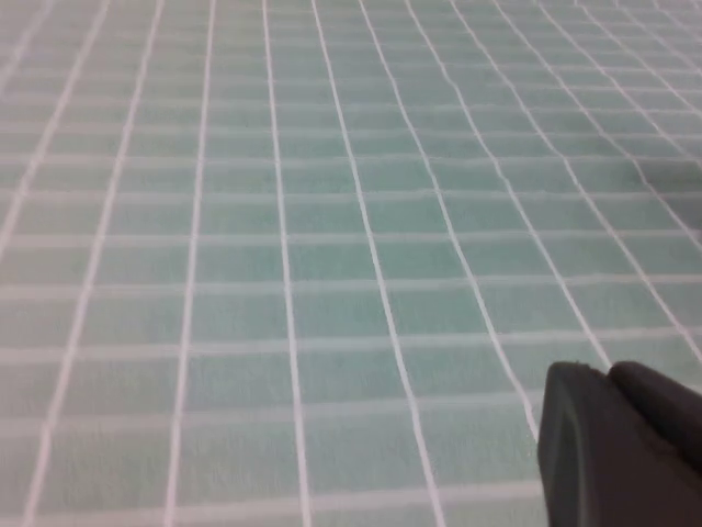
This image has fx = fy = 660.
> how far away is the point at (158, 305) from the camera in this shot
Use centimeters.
29.5 cm.
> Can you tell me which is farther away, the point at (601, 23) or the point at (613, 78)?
The point at (601, 23).
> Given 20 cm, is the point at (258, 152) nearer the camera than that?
No.
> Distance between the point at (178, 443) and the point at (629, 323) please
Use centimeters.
20.6 cm.
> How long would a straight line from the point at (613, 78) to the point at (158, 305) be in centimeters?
40.2 cm.
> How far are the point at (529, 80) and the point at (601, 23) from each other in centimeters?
16.1 cm.
